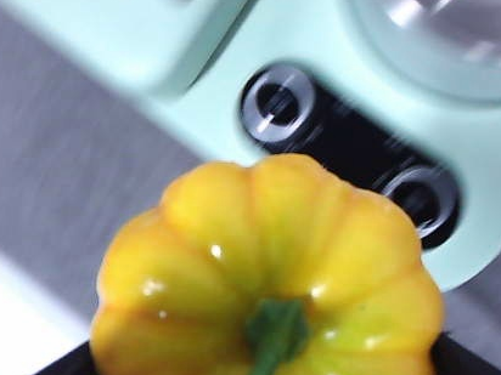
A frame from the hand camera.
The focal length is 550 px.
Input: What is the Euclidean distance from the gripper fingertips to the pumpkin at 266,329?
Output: 2.5 cm.
